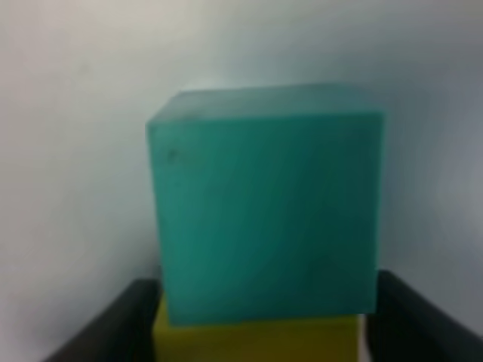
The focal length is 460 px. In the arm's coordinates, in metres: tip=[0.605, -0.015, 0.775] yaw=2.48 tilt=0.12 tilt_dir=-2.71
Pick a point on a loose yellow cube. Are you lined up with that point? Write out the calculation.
Loose yellow cube: pixel (256, 344)
Where the gripper would land: (252, 296)
Offset right in the picture ~ -0.002 m
Offset up in the picture ~ 0.002 m
Picture right, in the arm's axes = (cos(yaw), sin(yaw)) = (cos(2.48), sin(2.48)) = (-0.789, 0.614)
Picture up, in the arm's axes = (-sin(yaw), cos(yaw)) = (-0.614, -0.789)
Move = offset right * picture right + offset up * picture up = -0.002 * (-0.789, 0.614) + 0.002 * (-0.614, -0.789) = (0.000, -0.003) m
New position = tip + move = (0.605, -0.015) + (0.000, -0.003) = (0.605, -0.018) m
Distance to move = sqrt(0.000**2 + (-0.003)**2) = 0.003 m
Lined up (within 0.02 m)? 0.003 < 0.02, so yes
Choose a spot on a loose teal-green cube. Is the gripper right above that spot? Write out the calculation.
Loose teal-green cube: pixel (264, 218)
Where the gripper would land: (252, 296)
Offset right in the picture ~ -0.001 m
Offset up in the picture ~ 0.030 m
Picture right, in the arm's axes = (cos(yaw), sin(yaw)) = (cos(2.48), sin(2.48)) = (-0.789, 0.614)
Picture up, in the arm's axes = (-sin(yaw), cos(yaw)) = (-0.614, -0.789)
Move = offset right * picture right + offset up * picture up = -0.001 * (-0.789, 0.614) + 0.030 * (-0.614, -0.789) = (-0.018, -0.024) m
New position = tip + move = (0.605, -0.015) + (-0.018, -0.024) = (0.587, -0.039) m
Distance to move = sqrt((-0.018)**2 + (-0.024)**2) = 0.030 m
Lined up (within 0.02 m)? 0.030 >= 0.02, so no
